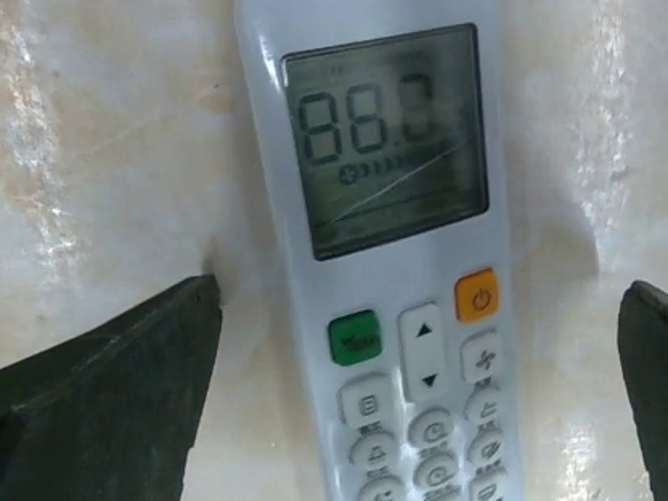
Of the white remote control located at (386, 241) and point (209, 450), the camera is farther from point (209, 450).
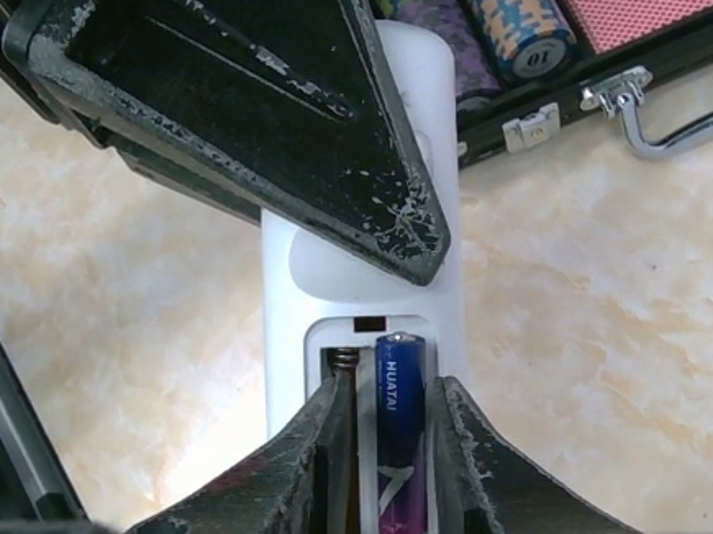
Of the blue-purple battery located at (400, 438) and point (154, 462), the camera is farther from point (154, 462).
